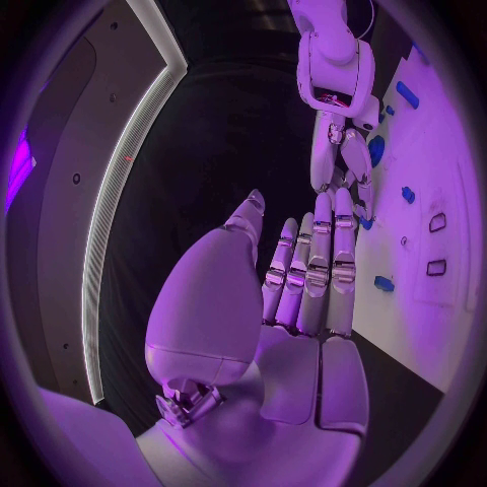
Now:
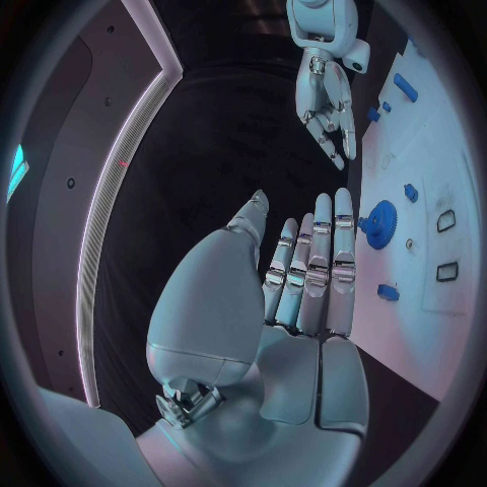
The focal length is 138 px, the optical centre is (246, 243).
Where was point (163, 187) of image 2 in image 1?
[169, 181]
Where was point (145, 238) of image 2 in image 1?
[150, 231]
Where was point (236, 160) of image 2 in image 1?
[241, 156]
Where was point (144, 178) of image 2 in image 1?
[149, 172]
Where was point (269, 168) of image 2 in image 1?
[273, 164]
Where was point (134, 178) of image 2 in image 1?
[139, 172]
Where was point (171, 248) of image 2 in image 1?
[177, 240]
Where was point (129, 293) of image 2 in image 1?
[134, 285]
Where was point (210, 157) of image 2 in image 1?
[215, 152]
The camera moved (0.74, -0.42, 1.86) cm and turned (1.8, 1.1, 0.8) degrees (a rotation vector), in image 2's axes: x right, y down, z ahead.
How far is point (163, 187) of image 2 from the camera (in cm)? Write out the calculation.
In image 1: (169, 181)
Lens distortion: too large to triangulate
Estimated depth ≈ 79.2 cm
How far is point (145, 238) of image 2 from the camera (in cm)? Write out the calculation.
In image 1: (150, 231)
Lens distortion: too large to triangulate
Estimated depth ≈ 78.9 cm
